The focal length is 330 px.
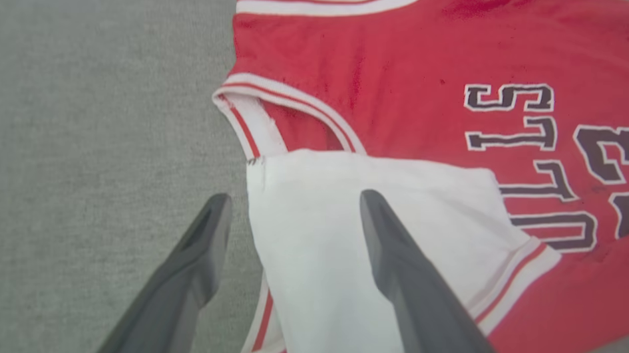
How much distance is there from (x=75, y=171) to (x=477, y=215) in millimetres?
217

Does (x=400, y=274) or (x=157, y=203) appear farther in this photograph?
(x=157, y=203)

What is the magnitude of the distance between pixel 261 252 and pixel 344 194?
0.171ft

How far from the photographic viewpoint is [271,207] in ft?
0.56

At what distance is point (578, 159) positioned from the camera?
0.684ft

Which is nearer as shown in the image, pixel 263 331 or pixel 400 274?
pixel 400 274

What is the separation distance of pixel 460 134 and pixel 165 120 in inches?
7.14

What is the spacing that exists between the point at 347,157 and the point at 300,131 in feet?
0.11

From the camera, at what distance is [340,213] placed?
0.17 metres

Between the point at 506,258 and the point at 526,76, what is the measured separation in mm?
148

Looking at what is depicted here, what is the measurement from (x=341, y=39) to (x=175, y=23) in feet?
0.39

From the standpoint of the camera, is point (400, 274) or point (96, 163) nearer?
point (400, 274)

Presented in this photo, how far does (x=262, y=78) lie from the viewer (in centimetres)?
20.1

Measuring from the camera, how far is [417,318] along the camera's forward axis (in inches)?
2.58

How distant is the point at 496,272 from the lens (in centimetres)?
16.4

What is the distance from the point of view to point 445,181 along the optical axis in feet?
0.58

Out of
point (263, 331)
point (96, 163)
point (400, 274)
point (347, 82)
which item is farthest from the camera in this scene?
point (347, 82)

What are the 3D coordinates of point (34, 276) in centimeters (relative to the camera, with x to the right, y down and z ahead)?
(-13.4, 4.8, 15.1)

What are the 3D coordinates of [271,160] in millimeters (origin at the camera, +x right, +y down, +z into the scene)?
(-23, -9, 179)

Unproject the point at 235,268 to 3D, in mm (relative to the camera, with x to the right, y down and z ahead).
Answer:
(-39, 46, 164)

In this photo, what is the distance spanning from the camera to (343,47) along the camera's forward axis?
231mm

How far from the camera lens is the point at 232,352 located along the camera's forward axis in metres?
0.15

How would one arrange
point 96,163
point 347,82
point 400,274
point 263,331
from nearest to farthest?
point 400,274 → point 263,331 → point 96,163 → point 347,82
